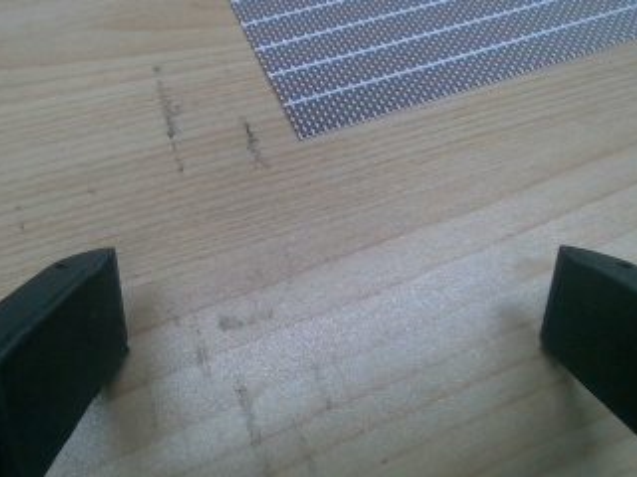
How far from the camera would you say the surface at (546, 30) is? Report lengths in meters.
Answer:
0.147 m
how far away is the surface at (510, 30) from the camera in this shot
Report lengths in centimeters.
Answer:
14.6 cm
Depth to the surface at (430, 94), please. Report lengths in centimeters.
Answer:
13.3 cm
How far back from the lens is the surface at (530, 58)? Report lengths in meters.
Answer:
0.141 m
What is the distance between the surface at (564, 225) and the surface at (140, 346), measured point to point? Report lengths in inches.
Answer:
4.3 in
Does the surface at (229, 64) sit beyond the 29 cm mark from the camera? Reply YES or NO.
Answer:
NO
